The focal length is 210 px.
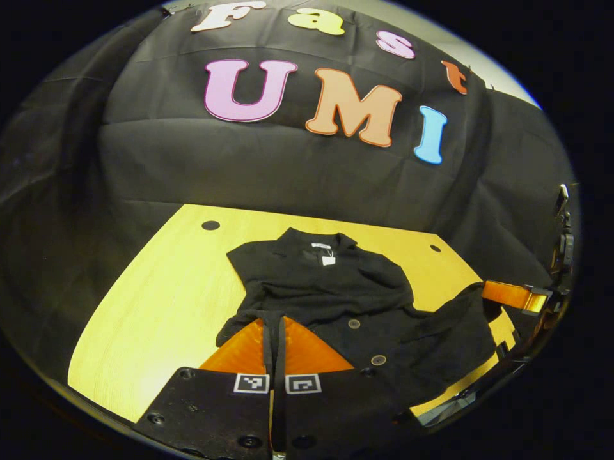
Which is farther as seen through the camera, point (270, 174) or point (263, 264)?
point (270, 174)

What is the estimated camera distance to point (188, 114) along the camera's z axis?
0.484 m

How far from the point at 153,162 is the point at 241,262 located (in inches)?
21.68

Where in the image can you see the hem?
(252, 316)

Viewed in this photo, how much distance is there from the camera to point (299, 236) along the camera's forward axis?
0.528 meters

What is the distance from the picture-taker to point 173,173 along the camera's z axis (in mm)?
568

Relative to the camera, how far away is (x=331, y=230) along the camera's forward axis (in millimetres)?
666

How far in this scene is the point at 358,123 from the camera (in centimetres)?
60.0

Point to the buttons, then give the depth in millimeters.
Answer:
(377, 360), 239 millimeters

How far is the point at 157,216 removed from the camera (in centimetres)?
63.0

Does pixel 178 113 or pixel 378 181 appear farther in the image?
pixel 378 181

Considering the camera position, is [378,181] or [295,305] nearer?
[295,305]

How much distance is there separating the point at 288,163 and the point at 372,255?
426mm

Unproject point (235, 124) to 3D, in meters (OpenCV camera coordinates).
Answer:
(-0.218, -0.393, 0.542)

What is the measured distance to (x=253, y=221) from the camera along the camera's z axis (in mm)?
613

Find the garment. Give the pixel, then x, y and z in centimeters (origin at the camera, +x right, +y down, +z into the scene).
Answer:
[315,281], at (1.7, 10.6, 35.7)

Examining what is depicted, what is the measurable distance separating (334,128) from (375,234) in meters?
0.444

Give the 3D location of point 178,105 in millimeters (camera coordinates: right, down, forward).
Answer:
(-411, -492, 453)

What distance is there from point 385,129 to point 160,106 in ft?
2.655

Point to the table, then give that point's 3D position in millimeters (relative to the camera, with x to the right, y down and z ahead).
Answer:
(155,299), at (-257, 140, 257)

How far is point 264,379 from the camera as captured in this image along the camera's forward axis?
60 mm
